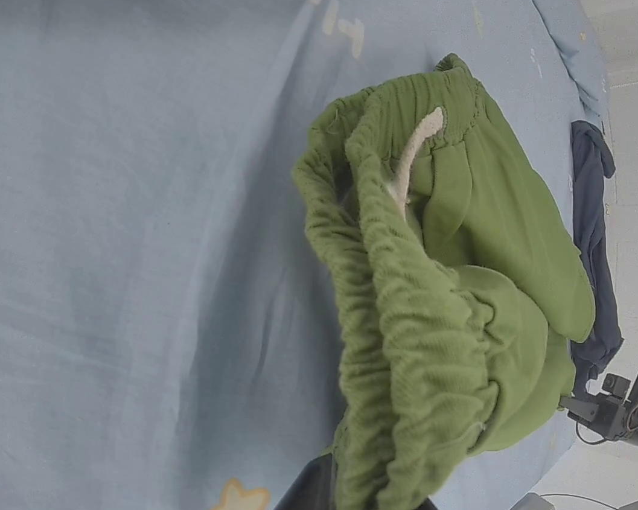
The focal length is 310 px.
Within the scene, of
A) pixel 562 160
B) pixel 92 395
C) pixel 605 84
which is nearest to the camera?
pixel 92 395

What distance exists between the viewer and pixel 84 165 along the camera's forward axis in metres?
0.089

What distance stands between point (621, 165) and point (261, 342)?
4.302 feet

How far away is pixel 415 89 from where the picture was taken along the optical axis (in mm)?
122

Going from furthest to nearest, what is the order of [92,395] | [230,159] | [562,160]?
[562,160], [230,159], [92,395]

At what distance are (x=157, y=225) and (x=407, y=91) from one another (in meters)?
0.109

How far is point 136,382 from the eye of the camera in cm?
9.4

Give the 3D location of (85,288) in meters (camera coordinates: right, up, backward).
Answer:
(-0.074, -0.008, -0.088)

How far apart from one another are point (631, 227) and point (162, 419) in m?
1.233

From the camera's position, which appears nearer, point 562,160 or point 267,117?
point 267,117

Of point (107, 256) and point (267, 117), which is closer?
point (107, 256)

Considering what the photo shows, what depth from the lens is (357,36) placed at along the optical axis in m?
0.157

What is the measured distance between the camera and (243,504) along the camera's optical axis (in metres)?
0.110

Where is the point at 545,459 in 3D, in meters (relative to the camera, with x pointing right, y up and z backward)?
(0.433, -0.385, -0.426)

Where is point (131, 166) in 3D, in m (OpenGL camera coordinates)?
(-0.063, 0.031, -0.097)

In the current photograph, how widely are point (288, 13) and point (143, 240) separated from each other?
0.121 meters

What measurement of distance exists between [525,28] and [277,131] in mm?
502

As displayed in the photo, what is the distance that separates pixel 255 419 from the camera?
4.64 inches

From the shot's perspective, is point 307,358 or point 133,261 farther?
point 307,358

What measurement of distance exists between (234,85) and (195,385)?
0.379 feet

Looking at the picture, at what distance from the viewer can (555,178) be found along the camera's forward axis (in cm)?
38.9

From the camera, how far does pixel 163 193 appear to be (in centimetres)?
10.3

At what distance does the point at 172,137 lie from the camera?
0.346 ft
